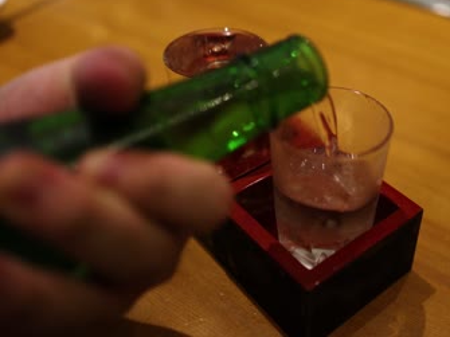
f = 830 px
In the real world, the longest dimension of the clear drinking glass located at (329, 172) is about 86 mm.
For the clear drinking glass located at (329, 172), the width is 54 mm.
